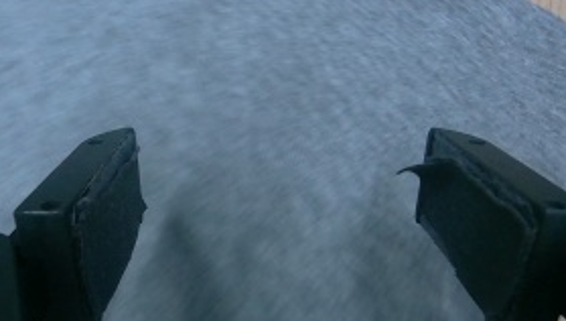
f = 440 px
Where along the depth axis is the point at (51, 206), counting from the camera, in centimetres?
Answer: 7.0 centimetres.
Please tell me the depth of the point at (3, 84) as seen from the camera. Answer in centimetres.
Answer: That's 15.7 centimetres.
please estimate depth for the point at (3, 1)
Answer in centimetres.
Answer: It's 16.9 centimetres away.
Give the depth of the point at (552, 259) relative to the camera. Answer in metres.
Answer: 0.076 metres, roughly.
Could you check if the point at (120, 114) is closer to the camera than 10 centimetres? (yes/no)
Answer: no
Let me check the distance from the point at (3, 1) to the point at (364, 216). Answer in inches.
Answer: The distance is about 6.4 inches.
